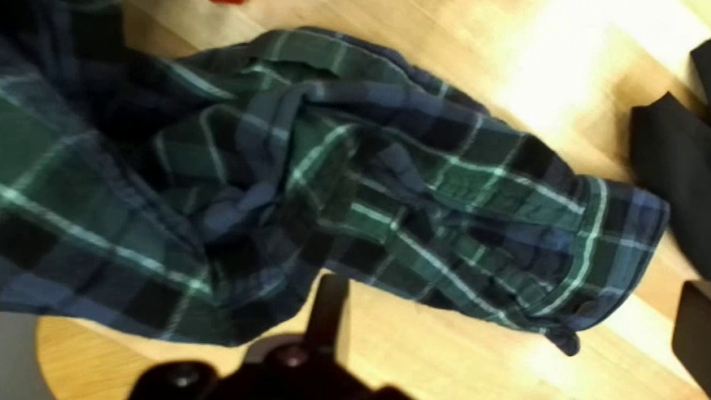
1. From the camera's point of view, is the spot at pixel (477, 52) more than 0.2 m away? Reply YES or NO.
YES
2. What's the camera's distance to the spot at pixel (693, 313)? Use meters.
0.144 m
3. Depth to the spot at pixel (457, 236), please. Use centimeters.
30.0 cm
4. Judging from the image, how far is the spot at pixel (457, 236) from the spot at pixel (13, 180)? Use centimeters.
19.0 cm
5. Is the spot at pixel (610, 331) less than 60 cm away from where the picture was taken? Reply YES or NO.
YES
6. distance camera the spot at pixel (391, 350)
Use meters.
0.361 m
